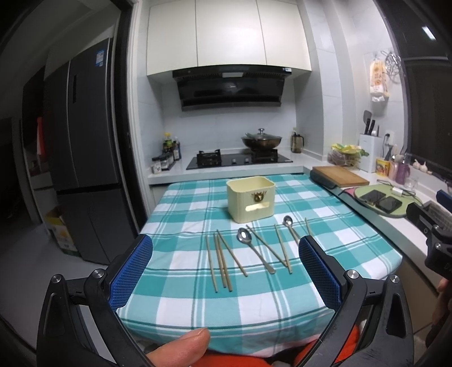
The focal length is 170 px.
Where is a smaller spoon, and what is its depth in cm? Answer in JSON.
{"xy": [288, 223], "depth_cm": 57.8}
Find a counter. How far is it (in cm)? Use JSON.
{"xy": [353, 251], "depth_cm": 38.9}
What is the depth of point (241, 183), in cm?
70.0
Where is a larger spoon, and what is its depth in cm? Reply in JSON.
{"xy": [254, 248], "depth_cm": 47.7}
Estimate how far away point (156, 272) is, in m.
0.403
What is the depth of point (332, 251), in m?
0.415
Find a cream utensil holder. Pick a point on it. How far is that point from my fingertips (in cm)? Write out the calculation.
Where the fingertips would meet: pixel (224, 232), depth ≈ 13.1 cm
Cream utensil holder: pixel (250, 200), depth ≈ 59.2 cm
Ahead = object depth - fingertip depth = 59.2 - 13.1 = 46.1 cm
Right of the fingertips ≈ 9.0 cm
Down from the fingertips ≈ 1.3 cm
Straight-line distance = √(ahead² + right² + down²) = √(46.1² + 9.0² + 1.3²) = 47.0 cm
